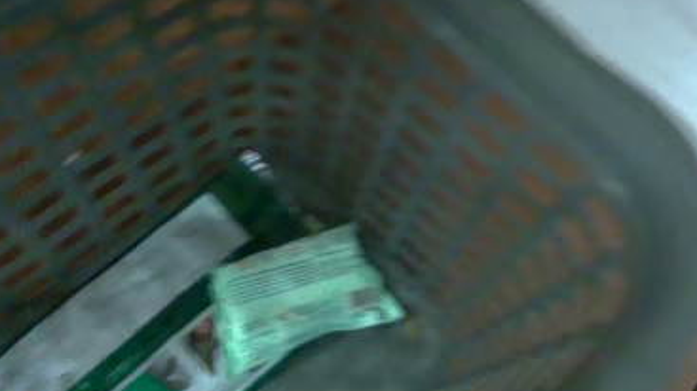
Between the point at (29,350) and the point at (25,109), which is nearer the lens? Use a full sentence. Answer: In this photo, of the point at (25,109) and the point at (29,350), the one closer to the camera is the point at (25,109).
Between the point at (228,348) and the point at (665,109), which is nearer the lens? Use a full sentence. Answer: In this photo, of the point at (665,109) and the point at (228,348), the one closer to the camera is the point at (665,109).
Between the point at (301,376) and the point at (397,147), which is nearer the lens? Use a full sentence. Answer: In this photo, of the point at (397,147) and the point at (301,376), the one closer to the camera is the point at (397,147).
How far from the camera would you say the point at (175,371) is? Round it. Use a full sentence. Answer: The camera sees the point at (175,371) at a depth of 16 inches.
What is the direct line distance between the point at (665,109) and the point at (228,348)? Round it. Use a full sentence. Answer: Going straight from the point at (665,109) to the point at (228,348) covers 11 inches.
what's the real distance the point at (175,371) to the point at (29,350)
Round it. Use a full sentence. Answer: The distance of the point at (175,371) from the point at (29,350) is about 4 inches.
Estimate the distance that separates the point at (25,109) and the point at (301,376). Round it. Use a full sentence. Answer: The Euclidean distance from the point at (25,109) to the point at (301,376) measures 9 inches.
